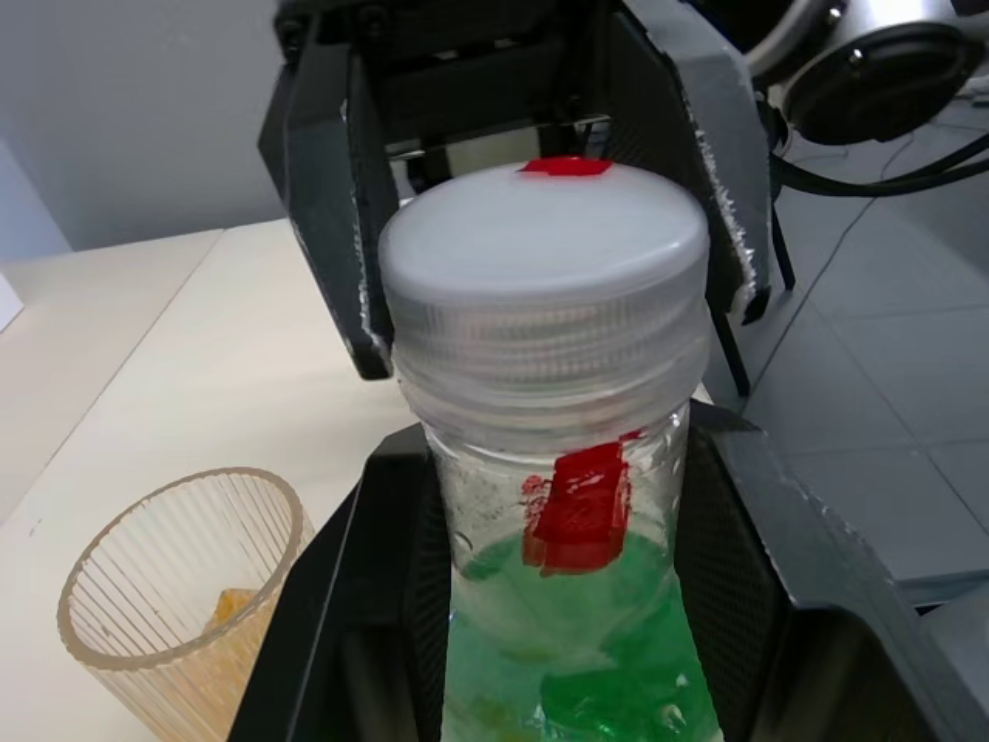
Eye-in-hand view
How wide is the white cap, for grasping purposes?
3.2 centimetres
